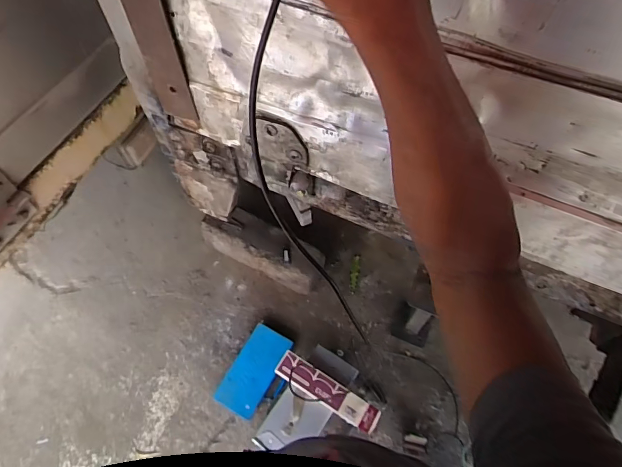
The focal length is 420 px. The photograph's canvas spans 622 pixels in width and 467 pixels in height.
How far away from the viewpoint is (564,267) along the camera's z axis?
461 millimetres

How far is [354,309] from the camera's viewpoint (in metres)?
1.688

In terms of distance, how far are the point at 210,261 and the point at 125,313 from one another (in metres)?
0.372

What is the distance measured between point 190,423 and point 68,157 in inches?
42.47

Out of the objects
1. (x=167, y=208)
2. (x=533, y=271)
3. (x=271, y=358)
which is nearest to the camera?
(x=533, y=271)

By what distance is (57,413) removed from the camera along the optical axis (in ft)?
4.871

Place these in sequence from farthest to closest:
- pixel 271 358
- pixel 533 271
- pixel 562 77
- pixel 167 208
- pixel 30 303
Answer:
pixel 167 208 → pixel 30 303 → pixel 271 358 → pixel 533 271 → pixel 562 77

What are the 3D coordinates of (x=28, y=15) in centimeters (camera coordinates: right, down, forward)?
(-38.0, -29.3, 56.5)

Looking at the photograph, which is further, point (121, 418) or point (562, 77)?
point (121, 418)

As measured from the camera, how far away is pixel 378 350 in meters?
1.564

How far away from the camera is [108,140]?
2.570 feet

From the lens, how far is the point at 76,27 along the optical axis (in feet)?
2.075

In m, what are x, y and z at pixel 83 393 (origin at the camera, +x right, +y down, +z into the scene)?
(-0.808, 0.568, 1.496)

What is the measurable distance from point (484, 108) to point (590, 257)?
0.662 feet

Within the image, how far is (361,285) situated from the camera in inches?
70.24

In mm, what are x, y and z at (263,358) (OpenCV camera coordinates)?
(-168, 437, 1473)

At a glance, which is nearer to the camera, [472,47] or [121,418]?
[472,47]

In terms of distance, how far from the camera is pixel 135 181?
188.1 cm

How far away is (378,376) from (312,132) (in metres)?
1.236

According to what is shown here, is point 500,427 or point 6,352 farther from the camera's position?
point 6,352

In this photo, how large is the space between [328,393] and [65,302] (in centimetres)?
106.5

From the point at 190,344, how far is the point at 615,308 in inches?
54.05

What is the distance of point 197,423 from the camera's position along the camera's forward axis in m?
1.452
